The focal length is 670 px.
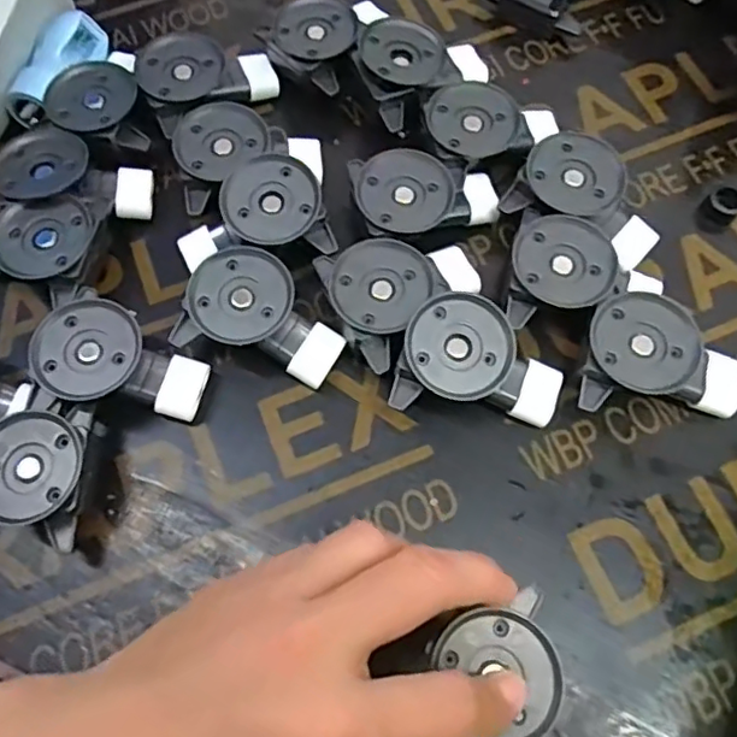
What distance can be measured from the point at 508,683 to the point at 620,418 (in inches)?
4.73

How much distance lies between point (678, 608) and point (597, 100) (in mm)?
246

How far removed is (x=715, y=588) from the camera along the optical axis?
10.29 inches

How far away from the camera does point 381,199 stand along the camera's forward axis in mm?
295

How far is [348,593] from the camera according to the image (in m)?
0.194

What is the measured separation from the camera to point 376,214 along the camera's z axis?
11.46 inches

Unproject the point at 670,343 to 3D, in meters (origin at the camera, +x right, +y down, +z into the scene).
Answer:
(0.119, -0.010, 0.271)

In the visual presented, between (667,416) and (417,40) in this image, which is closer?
(667,416)

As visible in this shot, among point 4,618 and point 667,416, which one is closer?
point 4,618

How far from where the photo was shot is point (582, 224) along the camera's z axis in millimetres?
288

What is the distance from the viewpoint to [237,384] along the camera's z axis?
0.948ft

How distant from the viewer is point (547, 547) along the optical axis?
0.268m

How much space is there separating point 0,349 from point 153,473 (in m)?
0.093

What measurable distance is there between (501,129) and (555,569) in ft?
0.637

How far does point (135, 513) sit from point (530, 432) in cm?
16.5

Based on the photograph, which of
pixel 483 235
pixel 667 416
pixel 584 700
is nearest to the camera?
pixel 584 700

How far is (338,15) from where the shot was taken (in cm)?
33.6

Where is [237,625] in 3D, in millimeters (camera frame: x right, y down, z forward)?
(-36, 71, 187)

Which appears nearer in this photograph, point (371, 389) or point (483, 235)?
point (371, 389)

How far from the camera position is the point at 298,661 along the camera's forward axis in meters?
0.181

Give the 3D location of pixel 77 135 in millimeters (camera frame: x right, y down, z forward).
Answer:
(-130, -104, 297)

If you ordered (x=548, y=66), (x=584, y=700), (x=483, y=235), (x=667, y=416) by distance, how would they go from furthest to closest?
(x=548, y=66) → (x=483, y=235) → (x=667, y=416) → (x=584, y=700)

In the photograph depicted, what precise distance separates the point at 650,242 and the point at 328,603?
21.6 cm
